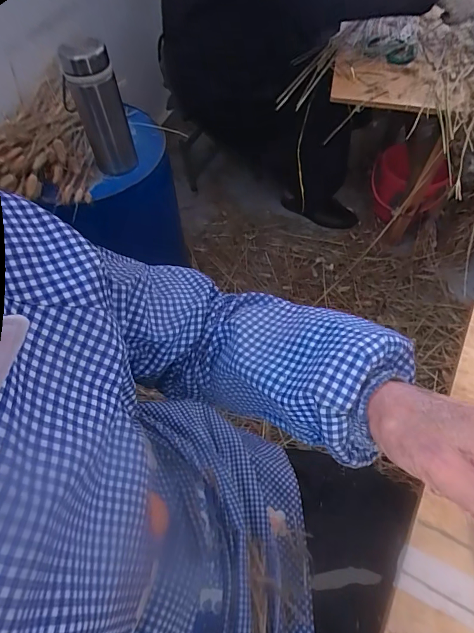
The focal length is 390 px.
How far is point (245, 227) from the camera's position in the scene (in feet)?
4.35

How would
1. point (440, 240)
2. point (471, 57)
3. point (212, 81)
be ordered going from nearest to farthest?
point (471, 57) → point (212, 81) → point (440, 240)

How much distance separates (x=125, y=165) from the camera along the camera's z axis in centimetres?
79.6

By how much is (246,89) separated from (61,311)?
105.0 centimetres

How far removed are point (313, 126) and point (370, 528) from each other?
0.95 metres

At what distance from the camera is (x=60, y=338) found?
22.5cm

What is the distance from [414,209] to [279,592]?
110.3 centimetres

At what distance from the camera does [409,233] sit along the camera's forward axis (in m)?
1.28

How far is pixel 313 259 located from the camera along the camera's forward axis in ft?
4.10

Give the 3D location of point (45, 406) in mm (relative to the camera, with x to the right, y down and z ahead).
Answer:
(-98, 46, 201)

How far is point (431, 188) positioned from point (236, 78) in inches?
25.57

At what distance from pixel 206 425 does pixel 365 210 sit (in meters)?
1.10

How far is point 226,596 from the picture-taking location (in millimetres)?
420

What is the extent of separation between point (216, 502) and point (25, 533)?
354 mm

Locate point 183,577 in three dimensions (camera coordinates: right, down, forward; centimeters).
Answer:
(-4.7, 22.6, 34.2)

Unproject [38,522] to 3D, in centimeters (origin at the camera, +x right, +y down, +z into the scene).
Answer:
(-8.5, 8.9, 17.0)

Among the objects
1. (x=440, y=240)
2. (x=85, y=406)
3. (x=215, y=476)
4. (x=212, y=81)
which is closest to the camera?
(x=85, y=406)

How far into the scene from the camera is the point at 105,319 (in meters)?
0.24

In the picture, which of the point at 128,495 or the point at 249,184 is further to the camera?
the point at 249,184

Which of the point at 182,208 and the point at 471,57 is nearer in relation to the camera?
the point at 471,57

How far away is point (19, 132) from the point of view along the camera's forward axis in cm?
76.0

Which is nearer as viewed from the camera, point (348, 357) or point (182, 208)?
point (348, 357)

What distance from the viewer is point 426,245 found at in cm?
123.0
